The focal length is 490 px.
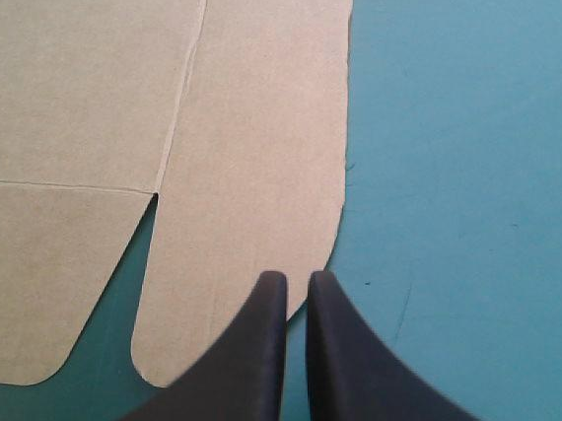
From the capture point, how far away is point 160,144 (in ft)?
0.866

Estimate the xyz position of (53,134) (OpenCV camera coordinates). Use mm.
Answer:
(-125, -42, 270)

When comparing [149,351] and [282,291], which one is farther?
[149,351]

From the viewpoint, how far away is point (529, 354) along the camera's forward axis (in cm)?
21.7

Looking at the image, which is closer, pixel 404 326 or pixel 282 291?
pixel 282 291

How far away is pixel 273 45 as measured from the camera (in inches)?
11.16

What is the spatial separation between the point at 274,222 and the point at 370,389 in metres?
0.173

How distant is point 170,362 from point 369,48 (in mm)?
200

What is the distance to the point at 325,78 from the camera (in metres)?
0.273

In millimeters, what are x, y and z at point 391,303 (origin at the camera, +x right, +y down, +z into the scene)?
(51, 43, 227)

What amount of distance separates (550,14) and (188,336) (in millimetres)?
271

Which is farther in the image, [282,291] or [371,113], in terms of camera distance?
[371,113]

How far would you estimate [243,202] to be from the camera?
9.80 inches

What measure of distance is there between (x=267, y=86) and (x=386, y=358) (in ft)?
0.704

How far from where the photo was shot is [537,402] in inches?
8.25

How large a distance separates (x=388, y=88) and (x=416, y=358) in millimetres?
144

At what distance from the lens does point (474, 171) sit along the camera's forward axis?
9.84 inches

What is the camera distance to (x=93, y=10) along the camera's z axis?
302 millimetres

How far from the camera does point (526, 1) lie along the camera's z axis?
28.6 centimetres

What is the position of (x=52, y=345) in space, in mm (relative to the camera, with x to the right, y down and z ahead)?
(-102, 60, 227)

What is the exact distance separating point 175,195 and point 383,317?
0.390 feet
